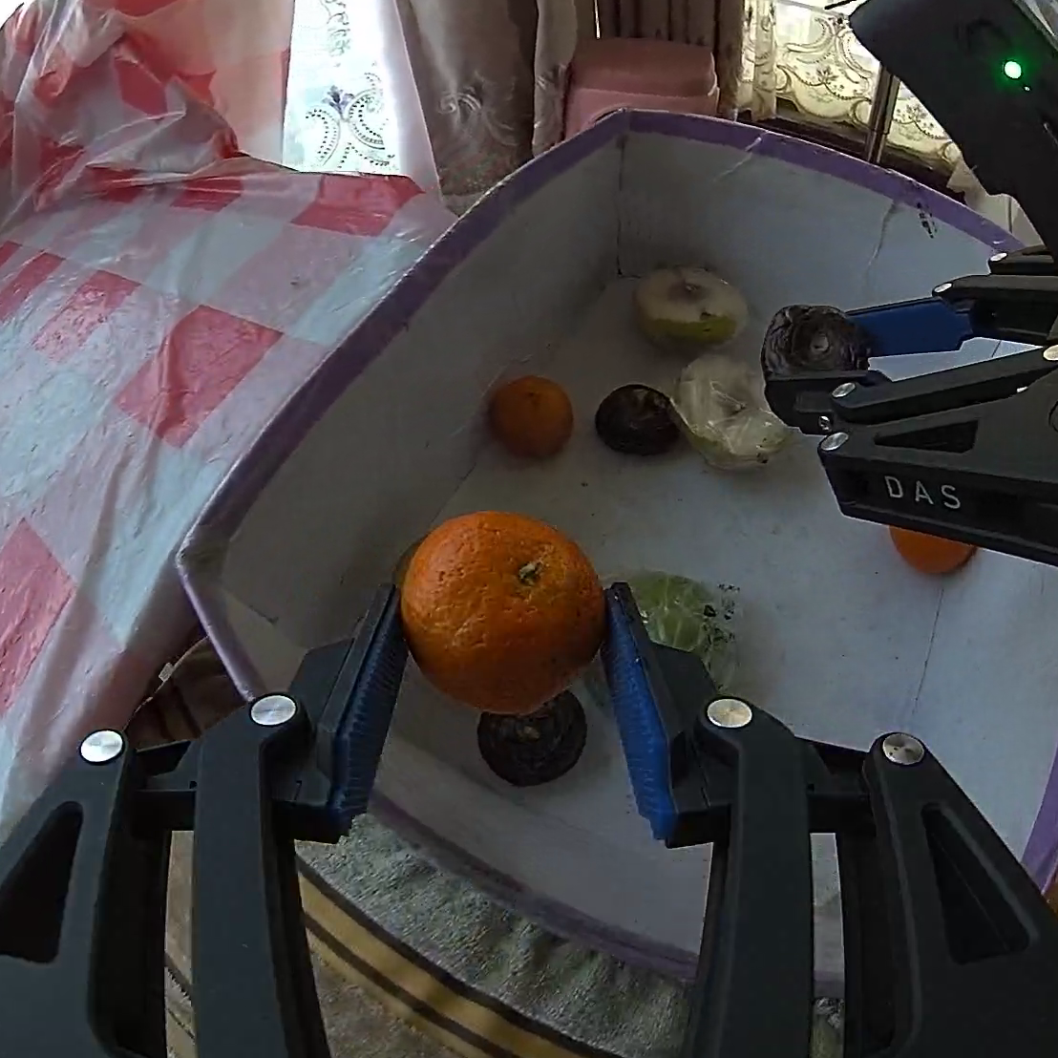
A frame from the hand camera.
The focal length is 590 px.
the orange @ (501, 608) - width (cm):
4.0
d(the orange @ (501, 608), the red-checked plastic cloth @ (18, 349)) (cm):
29.8
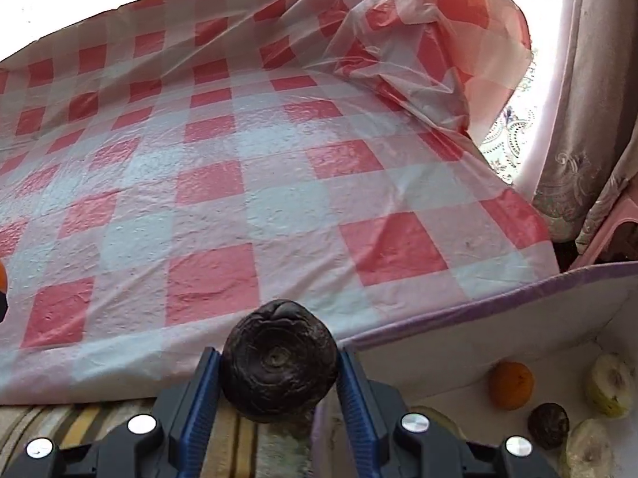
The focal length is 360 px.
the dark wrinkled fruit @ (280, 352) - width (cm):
4.0
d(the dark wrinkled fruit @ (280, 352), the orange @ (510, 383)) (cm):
21.4
